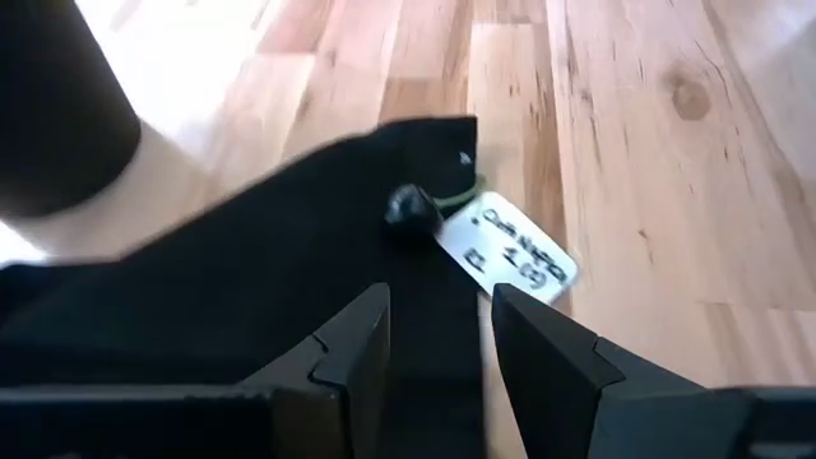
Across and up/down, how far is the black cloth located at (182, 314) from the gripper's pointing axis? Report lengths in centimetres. 9.2 to the left, 2.2 down
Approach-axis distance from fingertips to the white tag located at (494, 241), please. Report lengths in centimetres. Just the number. 6.0
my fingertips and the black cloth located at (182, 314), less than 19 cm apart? Yes
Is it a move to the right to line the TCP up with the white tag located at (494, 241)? Yes
